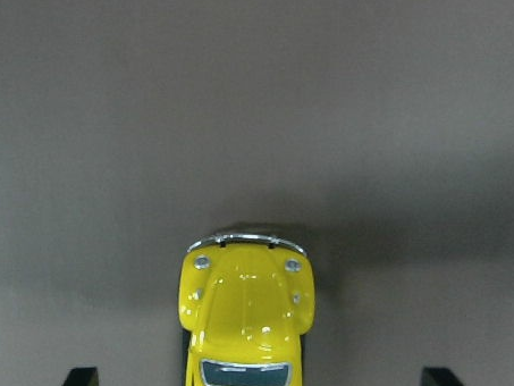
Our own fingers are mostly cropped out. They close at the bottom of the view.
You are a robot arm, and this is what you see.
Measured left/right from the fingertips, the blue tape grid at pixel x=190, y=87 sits 22 millimeters to the left.
